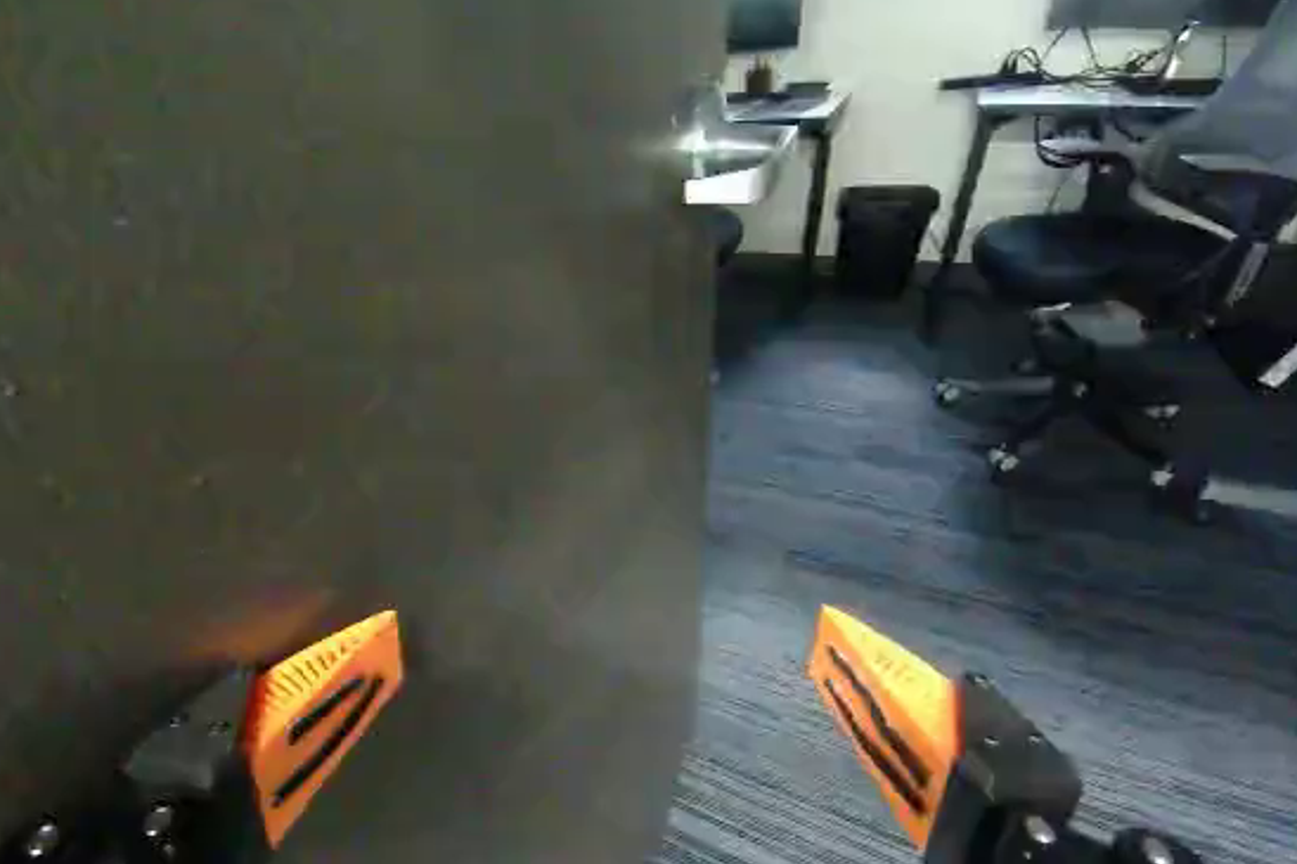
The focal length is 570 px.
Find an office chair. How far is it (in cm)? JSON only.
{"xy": [1068, 259], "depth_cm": 129.4}
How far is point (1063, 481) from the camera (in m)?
1.470
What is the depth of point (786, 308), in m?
2.404
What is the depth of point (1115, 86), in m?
1.727
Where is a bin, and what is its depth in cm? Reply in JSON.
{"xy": [886, 233], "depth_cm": 224.4}
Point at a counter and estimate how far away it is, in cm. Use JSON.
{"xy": [1087, 100], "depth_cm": 162.5}
